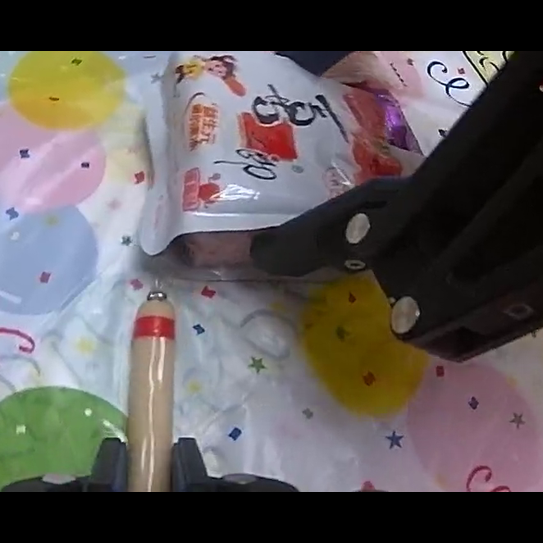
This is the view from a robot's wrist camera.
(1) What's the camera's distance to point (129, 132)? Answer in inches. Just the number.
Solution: 8.2
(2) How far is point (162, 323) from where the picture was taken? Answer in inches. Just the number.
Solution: 6.6
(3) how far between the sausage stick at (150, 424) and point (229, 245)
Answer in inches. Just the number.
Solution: 2.2
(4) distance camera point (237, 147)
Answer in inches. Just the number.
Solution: 6.9
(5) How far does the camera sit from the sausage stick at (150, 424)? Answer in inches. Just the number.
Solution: 5.8
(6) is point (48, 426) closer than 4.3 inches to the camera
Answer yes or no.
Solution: No.
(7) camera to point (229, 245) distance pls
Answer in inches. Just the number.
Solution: 6.9
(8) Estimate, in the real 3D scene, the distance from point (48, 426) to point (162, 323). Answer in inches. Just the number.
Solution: 1.8
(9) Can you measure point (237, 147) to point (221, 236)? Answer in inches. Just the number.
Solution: 1.1
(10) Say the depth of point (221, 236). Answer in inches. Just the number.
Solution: 6.7
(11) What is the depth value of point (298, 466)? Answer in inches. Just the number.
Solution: 6.8
